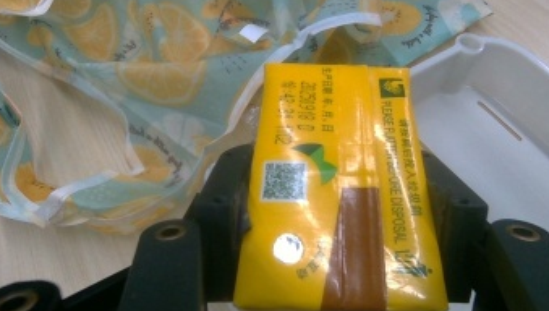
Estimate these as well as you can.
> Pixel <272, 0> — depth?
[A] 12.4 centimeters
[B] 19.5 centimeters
[B]
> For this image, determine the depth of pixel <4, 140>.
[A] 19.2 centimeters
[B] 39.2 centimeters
[A]
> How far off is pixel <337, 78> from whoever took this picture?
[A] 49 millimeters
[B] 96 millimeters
[B]
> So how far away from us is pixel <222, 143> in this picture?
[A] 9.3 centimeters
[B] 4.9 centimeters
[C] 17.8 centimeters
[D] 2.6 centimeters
[C]
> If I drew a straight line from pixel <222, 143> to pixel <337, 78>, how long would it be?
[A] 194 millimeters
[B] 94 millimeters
[B]
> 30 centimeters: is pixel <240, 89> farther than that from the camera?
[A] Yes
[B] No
[B]
